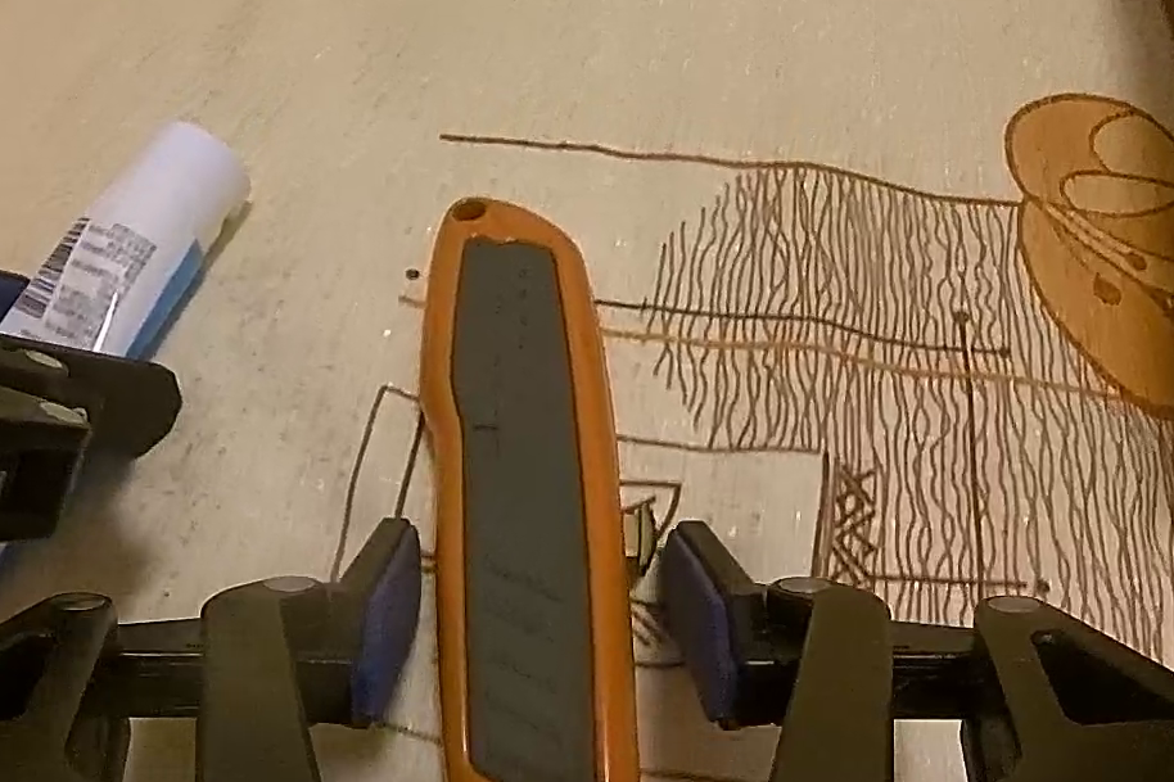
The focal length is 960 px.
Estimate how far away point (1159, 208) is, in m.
0.208
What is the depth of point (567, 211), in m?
0.218
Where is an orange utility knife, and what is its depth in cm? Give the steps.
Location: (533, 582)
Opposite edges: (437, 510), (618, 498)
Span in the image = sqrt((618 - 437)^2 + (510 - 498)^2) = 181 px
Real span: about 2.6 cm
Distance = focal length * real span / span in the image = 960 * 2.6 / 181 = 13.8 cm
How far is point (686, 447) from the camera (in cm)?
17.6
